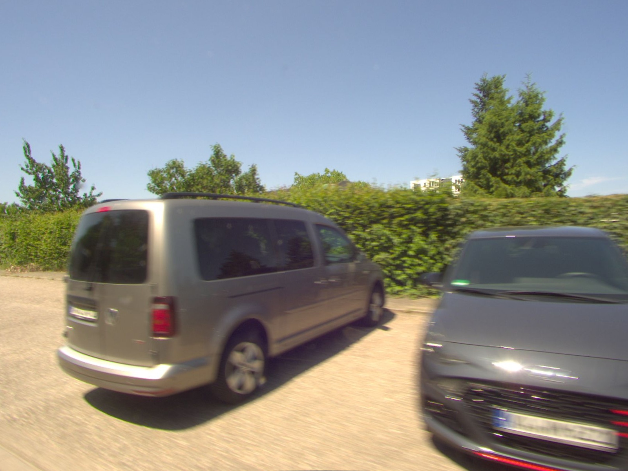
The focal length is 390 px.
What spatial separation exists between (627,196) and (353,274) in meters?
5.22

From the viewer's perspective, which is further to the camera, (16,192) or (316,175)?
(316,175)

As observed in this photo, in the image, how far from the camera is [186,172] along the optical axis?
1544 cm

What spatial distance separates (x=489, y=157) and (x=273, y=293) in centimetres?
2266

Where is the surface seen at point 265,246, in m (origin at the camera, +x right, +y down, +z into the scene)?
(-0.49, 0.11, 3.89)

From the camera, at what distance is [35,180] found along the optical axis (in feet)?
74.0

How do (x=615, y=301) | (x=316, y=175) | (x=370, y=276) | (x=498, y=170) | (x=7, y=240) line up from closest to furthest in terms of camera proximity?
(x=615, y=301)
(x=370, y=276)
(x=7, y=240)
(x=498, y=170)
(x=316, y=175)

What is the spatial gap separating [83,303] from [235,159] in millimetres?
11952

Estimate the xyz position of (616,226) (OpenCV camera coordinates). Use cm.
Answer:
(524, -15, 662)

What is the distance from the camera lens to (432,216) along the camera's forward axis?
327 inches

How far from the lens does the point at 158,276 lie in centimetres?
291

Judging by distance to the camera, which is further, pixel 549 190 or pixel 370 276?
pixel 549 190

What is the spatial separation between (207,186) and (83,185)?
44.5ft

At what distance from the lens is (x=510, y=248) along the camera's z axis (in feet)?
12.4

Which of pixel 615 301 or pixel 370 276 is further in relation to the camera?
pixel 370 276

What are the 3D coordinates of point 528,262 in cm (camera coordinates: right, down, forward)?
(262, 32, 468)

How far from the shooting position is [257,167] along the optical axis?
581 inches

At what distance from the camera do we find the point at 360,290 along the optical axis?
5505 mm

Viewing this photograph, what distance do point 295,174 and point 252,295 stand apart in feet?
119

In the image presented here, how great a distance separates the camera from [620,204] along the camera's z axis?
6.65m

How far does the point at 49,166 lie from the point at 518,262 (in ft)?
83.3

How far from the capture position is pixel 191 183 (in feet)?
47.7

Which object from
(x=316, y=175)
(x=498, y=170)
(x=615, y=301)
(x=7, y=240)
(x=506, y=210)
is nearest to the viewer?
(x=615, y=301)
